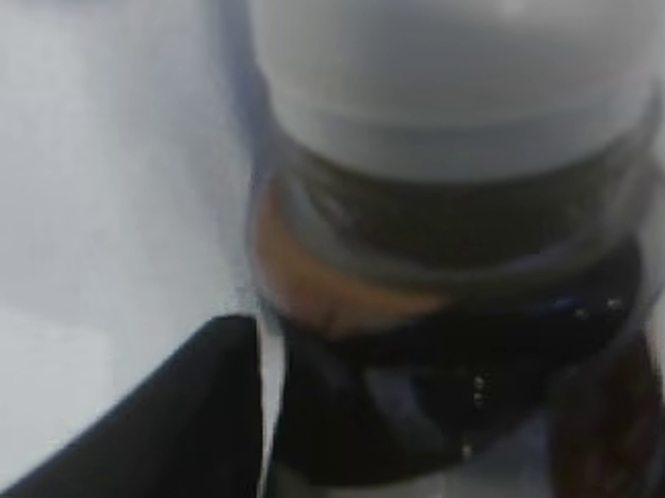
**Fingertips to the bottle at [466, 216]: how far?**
About 5.2 cm.

